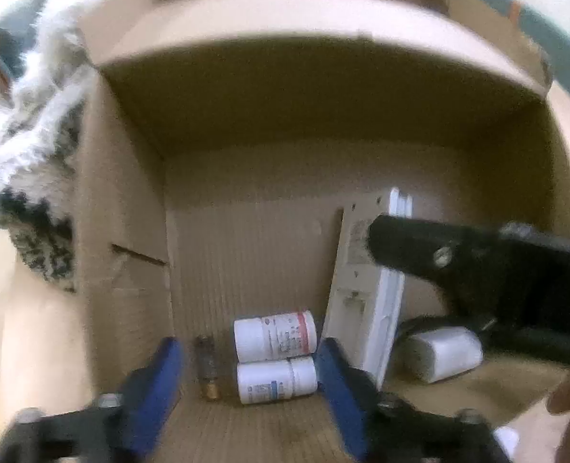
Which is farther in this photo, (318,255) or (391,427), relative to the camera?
(318,255)

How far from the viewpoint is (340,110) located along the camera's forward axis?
6.92 inches

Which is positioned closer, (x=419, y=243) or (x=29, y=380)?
(x=419, y=243)

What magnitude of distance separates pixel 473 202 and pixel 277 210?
0.173 meters

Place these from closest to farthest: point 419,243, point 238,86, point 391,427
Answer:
point 391,427
point 419,243
point 238,86

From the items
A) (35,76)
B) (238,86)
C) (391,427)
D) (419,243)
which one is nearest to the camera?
(391,427)

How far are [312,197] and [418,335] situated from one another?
0.120m

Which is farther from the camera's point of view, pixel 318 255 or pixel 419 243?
pixel 318 255

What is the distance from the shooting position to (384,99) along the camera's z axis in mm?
164

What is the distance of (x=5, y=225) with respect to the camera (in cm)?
17.8

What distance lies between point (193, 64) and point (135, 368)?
145 millimetres

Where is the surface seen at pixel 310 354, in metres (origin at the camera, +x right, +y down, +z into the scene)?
(0.017, 0.074, 0.169)

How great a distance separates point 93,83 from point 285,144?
0.455 ft

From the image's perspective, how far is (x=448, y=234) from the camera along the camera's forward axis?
7.8 centimetres

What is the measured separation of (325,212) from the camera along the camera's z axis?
205 millimetres

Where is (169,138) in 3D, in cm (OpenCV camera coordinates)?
(-7.3, -6.3, 17.6)

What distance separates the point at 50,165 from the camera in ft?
0.524

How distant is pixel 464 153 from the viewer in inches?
9.01

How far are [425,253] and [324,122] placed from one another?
0.132 meters

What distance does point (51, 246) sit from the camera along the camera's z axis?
18.0cm

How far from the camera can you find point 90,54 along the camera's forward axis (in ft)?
0.326

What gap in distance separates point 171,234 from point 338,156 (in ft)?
0.436

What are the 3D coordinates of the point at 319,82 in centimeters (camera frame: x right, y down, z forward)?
(2.1, -8.1, 14.6)
